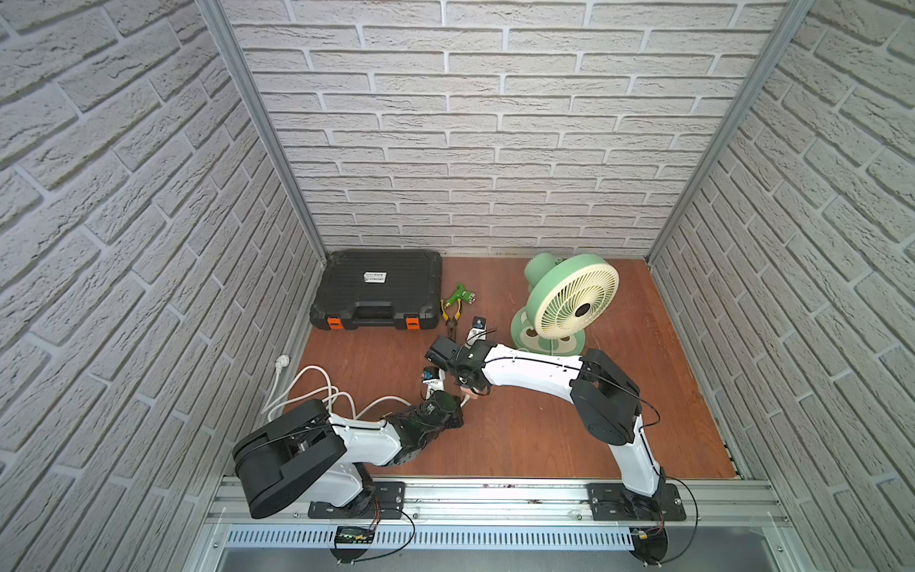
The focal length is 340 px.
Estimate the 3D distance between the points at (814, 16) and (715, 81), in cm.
17.6
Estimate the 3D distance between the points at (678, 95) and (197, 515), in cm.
143.7
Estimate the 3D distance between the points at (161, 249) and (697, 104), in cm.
120.9
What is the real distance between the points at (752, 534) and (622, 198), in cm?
88.7
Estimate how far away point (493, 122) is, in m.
0.901
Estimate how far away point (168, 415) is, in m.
0.629
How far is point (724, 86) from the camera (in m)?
0.833
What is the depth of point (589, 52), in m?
0.776
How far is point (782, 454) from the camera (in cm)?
74.6
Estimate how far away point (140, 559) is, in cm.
58.5
